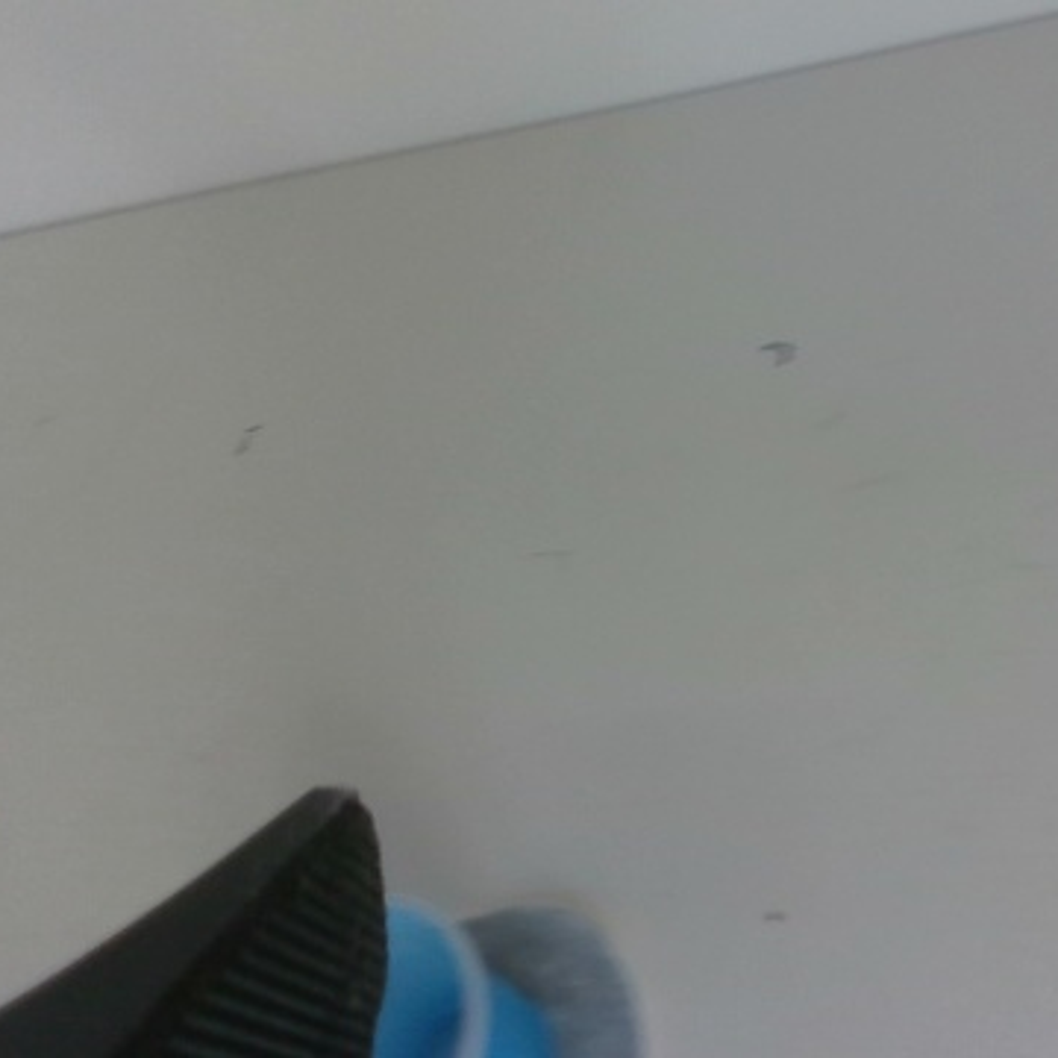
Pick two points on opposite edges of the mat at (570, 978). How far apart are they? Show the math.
Real span ≈ 2.6 cm
Edges: (535, 1000), (613, 952)
Apparent span = sqrt((613 - 535)^2 + (1000 - 952)^2) = 92 px
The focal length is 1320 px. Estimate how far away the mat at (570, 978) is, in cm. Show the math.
Depth = focal length * real span / apparent span = 1320 * 2.6 / 92 = 37.3 cm
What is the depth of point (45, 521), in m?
0.558
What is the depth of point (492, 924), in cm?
40.7
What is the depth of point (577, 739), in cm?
42.9
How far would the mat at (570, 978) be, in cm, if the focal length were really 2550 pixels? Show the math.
Depth = focal length * real span / apparent span = 2550 * 2.6 / 92 = 72.1 cm
